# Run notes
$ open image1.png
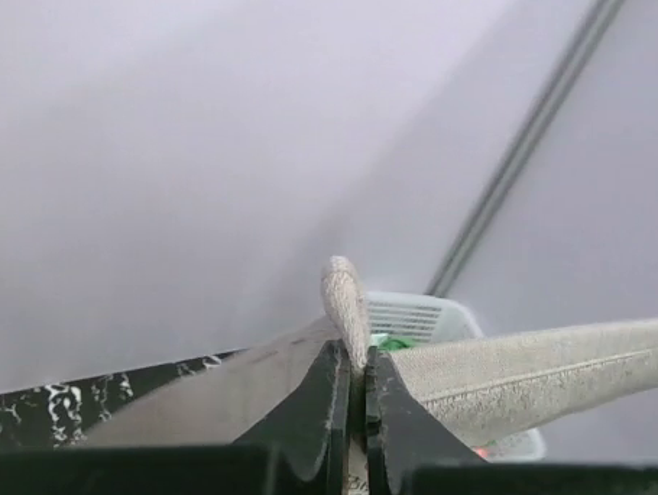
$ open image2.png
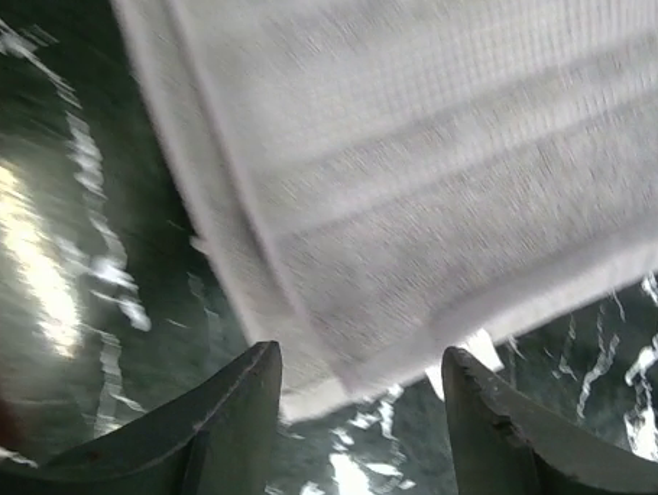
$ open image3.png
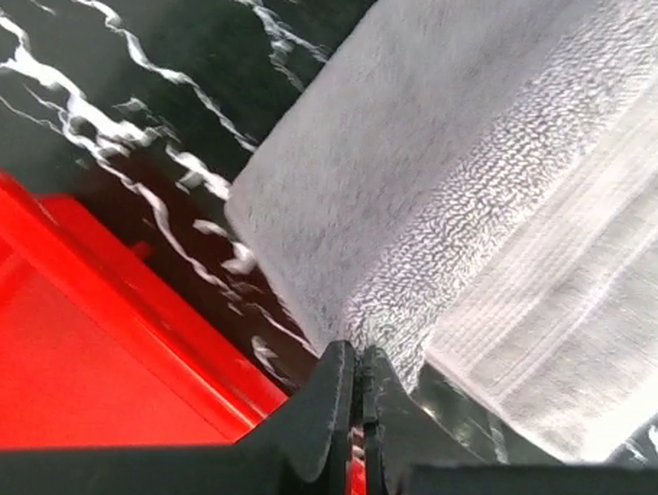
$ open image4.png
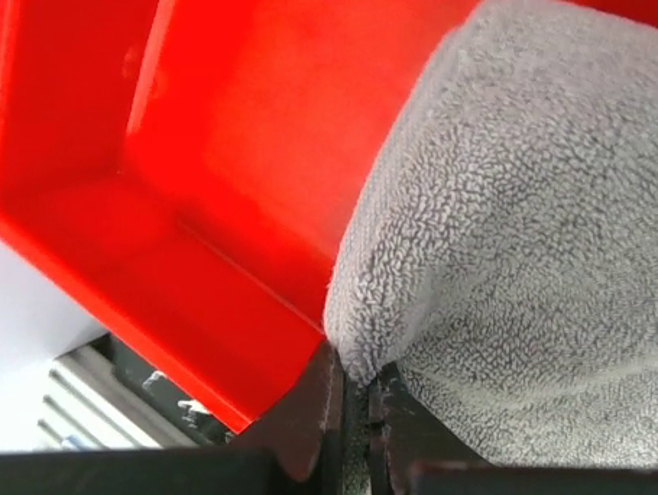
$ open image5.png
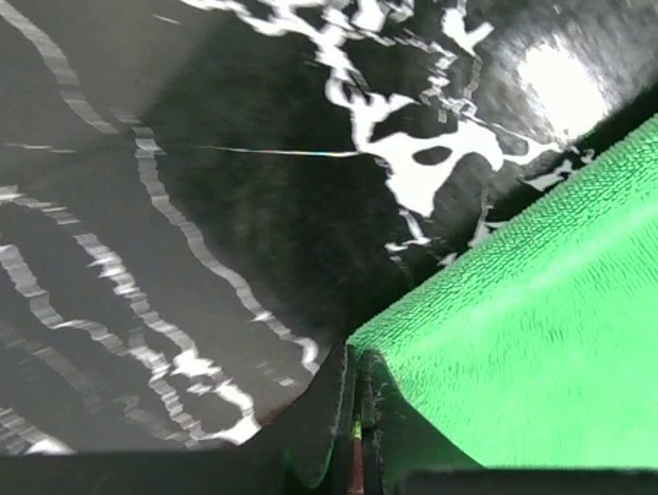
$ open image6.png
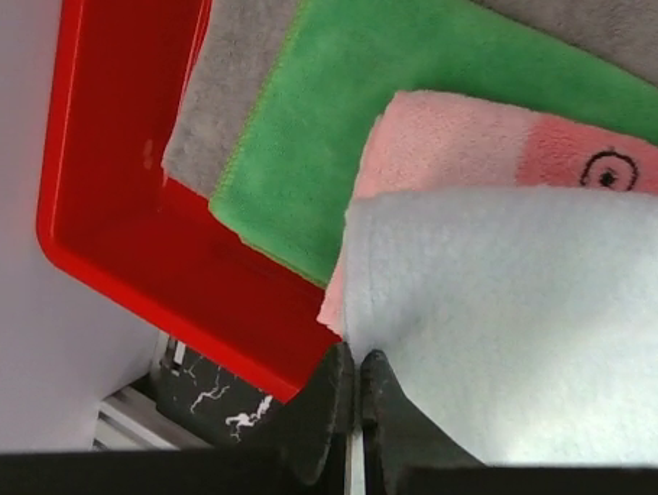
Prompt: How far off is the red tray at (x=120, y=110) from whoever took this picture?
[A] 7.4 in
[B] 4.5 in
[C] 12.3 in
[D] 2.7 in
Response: [C]

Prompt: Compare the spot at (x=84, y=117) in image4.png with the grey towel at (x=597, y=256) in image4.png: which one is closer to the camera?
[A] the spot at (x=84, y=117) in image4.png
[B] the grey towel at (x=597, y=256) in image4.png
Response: [B]

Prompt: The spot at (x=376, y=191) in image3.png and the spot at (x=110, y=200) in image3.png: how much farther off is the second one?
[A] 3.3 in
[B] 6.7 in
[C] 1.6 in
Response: [A]

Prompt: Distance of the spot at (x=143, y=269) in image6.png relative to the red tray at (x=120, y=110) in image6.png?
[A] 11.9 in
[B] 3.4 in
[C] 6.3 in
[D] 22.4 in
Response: [B]

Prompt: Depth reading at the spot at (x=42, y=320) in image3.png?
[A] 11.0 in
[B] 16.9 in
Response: [A]

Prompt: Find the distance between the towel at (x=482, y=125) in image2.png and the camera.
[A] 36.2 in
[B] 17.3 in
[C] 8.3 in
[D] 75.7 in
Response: [C]

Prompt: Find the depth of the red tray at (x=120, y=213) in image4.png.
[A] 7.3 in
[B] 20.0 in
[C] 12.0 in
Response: [C]

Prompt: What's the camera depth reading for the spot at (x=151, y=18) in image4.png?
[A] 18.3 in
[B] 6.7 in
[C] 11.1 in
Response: [C]

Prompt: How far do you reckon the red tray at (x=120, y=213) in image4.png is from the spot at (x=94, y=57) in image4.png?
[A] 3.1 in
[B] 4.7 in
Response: [A]

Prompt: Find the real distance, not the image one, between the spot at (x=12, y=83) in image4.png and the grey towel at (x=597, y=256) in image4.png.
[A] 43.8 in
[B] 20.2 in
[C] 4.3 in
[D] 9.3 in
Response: [D]

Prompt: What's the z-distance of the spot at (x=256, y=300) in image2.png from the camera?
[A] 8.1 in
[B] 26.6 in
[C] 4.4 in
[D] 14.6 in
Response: [A]

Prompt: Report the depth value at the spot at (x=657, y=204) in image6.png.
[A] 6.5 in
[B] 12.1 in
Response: [A]

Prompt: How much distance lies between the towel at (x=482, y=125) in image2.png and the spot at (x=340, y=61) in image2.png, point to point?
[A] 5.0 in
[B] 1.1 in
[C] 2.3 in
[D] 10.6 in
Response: [C]

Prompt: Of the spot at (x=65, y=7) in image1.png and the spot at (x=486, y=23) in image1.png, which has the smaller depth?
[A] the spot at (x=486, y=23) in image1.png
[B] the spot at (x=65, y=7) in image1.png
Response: [B]

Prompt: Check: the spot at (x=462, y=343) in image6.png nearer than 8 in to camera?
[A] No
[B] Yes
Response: [B]

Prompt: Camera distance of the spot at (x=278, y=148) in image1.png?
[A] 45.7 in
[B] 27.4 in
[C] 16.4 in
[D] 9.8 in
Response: [B]

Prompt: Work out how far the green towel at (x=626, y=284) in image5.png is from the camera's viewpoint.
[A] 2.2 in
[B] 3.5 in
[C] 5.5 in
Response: [C]

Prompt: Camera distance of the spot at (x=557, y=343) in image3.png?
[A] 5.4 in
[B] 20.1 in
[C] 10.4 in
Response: [C]

